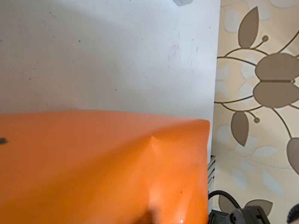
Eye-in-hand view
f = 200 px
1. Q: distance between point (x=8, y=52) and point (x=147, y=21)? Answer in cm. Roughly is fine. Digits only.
19
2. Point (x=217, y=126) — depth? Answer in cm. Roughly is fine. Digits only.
69
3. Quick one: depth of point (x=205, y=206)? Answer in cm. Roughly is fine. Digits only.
13
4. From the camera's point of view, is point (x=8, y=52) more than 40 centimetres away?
No
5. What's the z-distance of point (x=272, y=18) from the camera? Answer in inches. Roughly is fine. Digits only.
22
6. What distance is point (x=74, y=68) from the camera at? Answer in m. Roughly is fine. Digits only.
0.20
